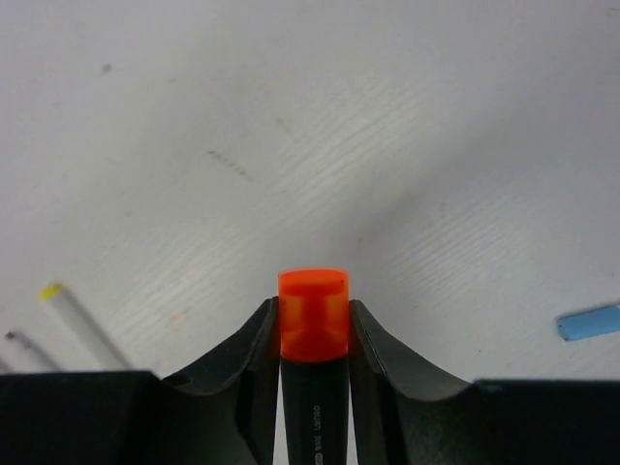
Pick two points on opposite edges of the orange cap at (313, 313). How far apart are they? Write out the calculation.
True size ≈ 3.4 cm
Edges: (313, 268), (313, 361)
Apparent size = 361 - 268 = 93 px
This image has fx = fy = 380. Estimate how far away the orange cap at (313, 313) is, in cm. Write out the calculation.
Distance = focal length · true size / apparent size = 380 · 3.4 / 93 = 13.9 cm
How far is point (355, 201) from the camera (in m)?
0.214
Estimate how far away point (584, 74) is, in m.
0.191
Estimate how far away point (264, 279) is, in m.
0.228
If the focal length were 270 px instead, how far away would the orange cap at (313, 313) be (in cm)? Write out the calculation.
Distance = focal length · true size / apparent size = 270 · 3.4 / 93 = 9.9 cm
